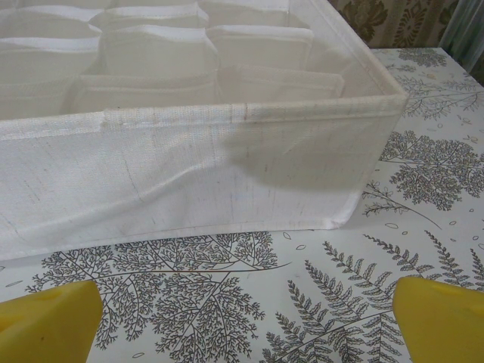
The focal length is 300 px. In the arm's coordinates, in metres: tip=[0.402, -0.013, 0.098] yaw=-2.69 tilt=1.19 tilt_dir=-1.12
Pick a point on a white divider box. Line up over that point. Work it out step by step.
White divider box: pixel (116, 174)
Where the gripper would land: (250, 358)
Offset right in the image ≈ -0.061 m
Offset up in the image ≈ 0.062 m
Image right, in the arm's axes = (cos(yaw), sin(yaw)) = (cos(-2.69), sin(-2.69)) = (-0.900, -0.436)
Image up, in the arm's axes = (-sin(yaw), cos(yaw)) = (0.436, -0.900)
Move = offset right × image right + offset up × image up = -0.061 × (-0.900, -0.436) + 0.062 × (0.436, -0.900) = (0.082, -0.029) m
New position = tip + move = (0.402, -0.013) + (0.082, -0.029) = (0.484, -0.042) m
Length of the move = √(0.082² + (-0.029)²) = 0.087 m
Already lined up (within 0.02 m)? 0.087 ≥ 0.02, so no
